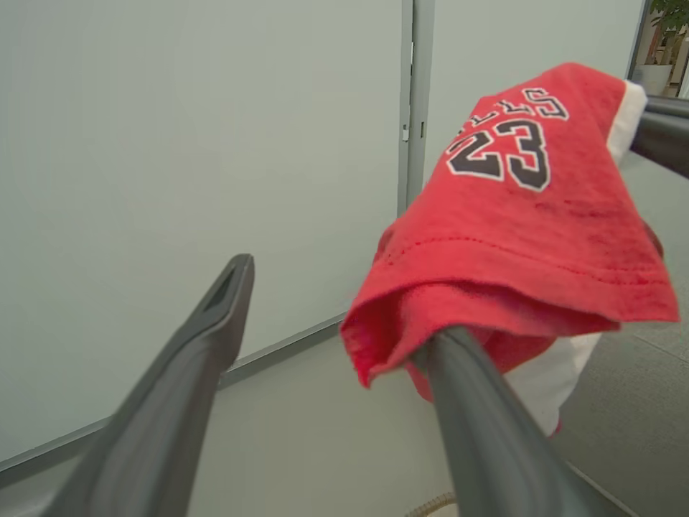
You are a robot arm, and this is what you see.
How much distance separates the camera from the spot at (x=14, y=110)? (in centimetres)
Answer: Roughly 36.5 centimetres from the viewpoint.
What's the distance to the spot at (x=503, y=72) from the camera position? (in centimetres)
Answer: I'd say 82.2 centimetres.
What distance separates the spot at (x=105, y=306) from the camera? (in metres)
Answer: It's 0.516 metres away.
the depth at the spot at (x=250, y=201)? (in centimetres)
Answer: 60.7 centimetres, roughly.
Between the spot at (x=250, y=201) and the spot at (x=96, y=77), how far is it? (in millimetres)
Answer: That's roughly 273 millimetres.
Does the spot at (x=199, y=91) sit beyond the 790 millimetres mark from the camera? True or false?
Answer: false
